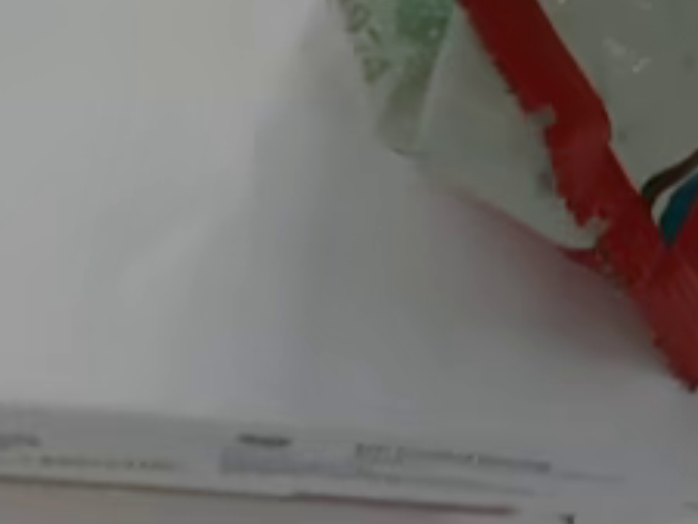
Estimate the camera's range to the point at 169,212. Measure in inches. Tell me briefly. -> 6.2in, roughly.
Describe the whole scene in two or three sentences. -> A mostly blank, pale surface fills much of the view, with a strip of blurry printing along the bottom. At the upper right is what looks like clear plastic packaging with a ragged red strip and some green printing. The image is soft and dimly lit.
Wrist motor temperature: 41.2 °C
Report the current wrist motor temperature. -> 41.2 °C
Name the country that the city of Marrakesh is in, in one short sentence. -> Marrakesh is in Morocco.
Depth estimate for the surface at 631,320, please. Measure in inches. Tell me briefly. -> 6.4in.
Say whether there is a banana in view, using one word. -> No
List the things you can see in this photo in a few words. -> white surface, red-edged plastic packaging, blurry printed text
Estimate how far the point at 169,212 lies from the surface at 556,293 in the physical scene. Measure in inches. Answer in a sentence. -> It's about 2.6in.
